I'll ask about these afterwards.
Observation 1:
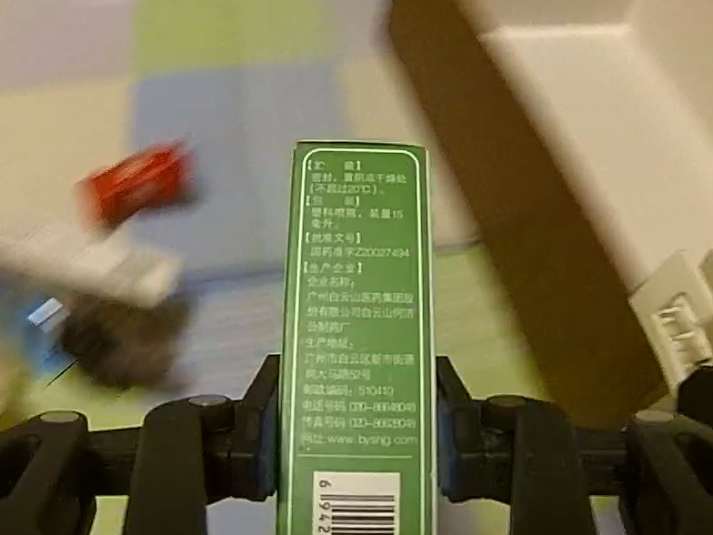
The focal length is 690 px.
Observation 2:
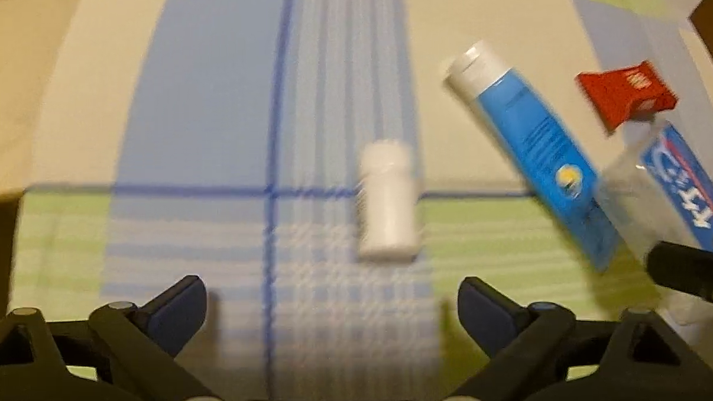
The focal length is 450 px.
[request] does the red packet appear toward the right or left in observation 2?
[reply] right
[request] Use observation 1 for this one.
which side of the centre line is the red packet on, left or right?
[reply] left
